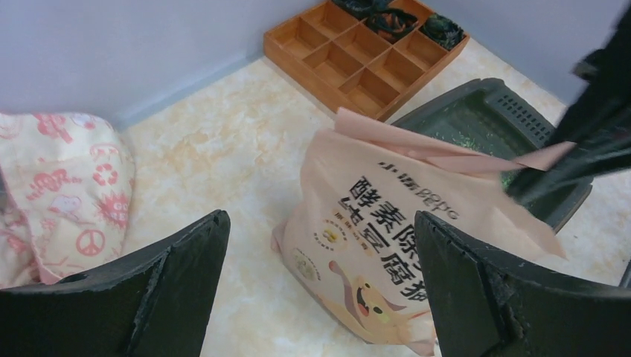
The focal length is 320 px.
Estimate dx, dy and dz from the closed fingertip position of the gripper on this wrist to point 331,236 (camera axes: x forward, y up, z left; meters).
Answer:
(0.142, -0.033, -0.010)

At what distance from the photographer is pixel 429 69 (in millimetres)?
598

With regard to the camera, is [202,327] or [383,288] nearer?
[202,327]

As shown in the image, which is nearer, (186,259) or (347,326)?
(186,259)

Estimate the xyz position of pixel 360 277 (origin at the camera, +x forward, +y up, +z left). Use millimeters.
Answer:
(296, -91, -37)

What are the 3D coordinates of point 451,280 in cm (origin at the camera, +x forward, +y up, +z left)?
(10.8, -3.5, -4.4)

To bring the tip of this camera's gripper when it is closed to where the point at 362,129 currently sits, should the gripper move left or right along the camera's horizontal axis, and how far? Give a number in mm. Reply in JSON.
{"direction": "right", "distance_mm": 29}

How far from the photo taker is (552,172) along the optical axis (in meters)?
0.170

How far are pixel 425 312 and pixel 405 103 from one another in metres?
0.426

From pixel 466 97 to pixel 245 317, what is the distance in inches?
18.78

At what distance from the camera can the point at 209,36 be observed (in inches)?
20.40

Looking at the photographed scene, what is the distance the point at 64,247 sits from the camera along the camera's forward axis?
1.140 ft

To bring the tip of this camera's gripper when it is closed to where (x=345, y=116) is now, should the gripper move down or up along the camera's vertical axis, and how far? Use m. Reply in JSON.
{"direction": "up", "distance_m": 0.061}

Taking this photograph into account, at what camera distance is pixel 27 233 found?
33.4 cm

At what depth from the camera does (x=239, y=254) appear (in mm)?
436

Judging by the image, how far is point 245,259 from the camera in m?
0.435

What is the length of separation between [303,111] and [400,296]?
380 millimetres

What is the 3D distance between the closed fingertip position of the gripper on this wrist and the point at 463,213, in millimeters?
108

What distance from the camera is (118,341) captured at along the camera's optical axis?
0.069 meters

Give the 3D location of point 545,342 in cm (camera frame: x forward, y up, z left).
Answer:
(6.4, -3.3, -4.5)

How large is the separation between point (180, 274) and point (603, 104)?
199mm

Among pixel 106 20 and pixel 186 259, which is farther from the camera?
pixel 106 20

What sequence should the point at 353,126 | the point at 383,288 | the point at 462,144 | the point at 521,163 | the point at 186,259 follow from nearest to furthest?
the point at 186,259
the point at 521,163
the point at 353,126
the point at 383,288
the point at 462,144

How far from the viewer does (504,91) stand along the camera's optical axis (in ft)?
1.800

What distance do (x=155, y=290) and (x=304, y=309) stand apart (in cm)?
36.2

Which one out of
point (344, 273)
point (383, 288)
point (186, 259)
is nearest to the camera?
point (186, 259)

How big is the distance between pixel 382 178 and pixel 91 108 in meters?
0.448
